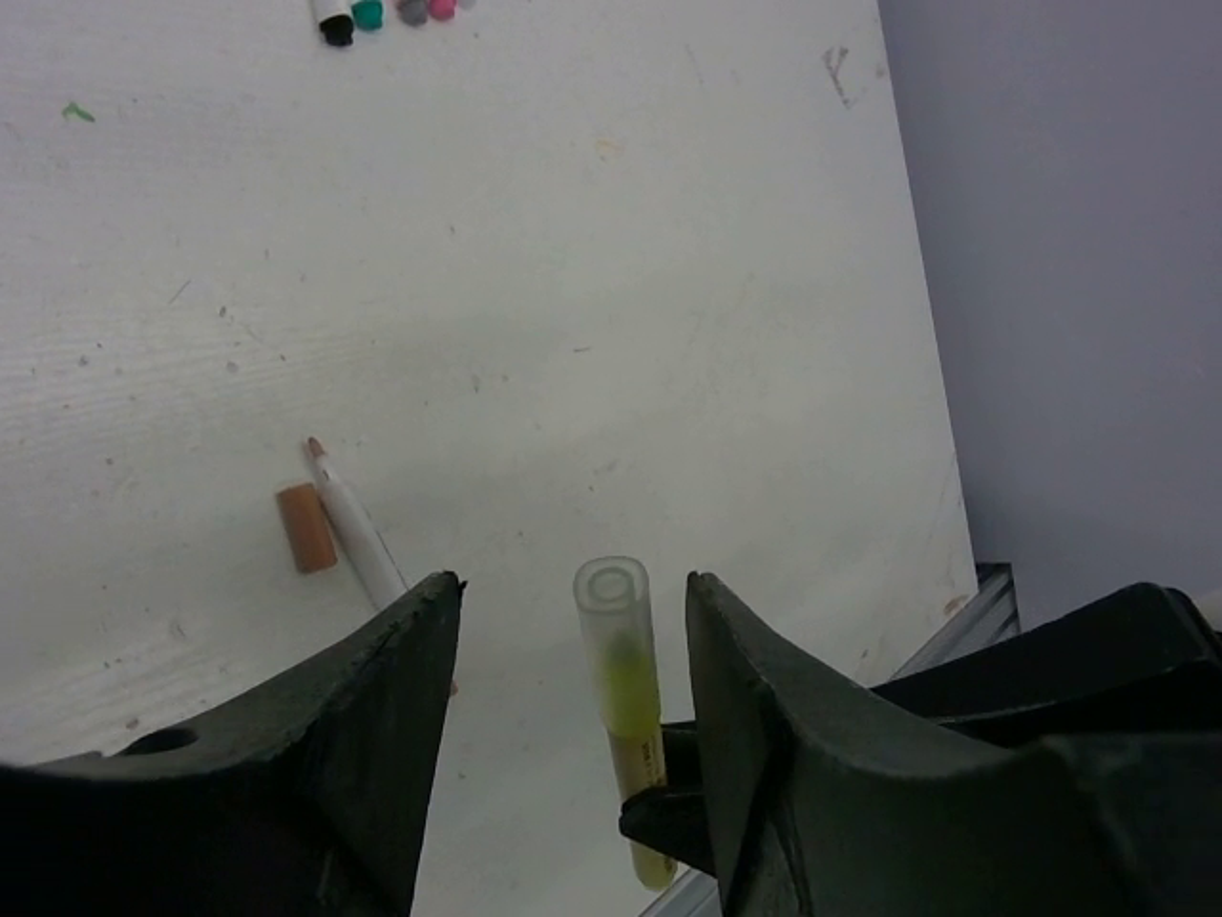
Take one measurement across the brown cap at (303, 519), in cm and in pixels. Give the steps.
Physical size ≈ 3.0 cm
Edge pixels: (293, 488), (319, 570)
Apparent size = √((319 − 293)² + (570 − 488)²) = 86 px
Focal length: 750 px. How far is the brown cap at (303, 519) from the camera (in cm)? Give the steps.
Distance = focal length × physical size ÷ apparent size = 750 × 3.0 ÷ 86 = 26.2 cm
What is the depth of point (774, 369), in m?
0.467
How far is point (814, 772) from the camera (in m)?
0.062
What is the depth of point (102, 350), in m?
0.226
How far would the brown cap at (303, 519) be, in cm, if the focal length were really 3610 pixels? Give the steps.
Distance = focal length × physical size ÷ apparent size = 3610 × 3.0 ÷ 86 = 125.9 cm
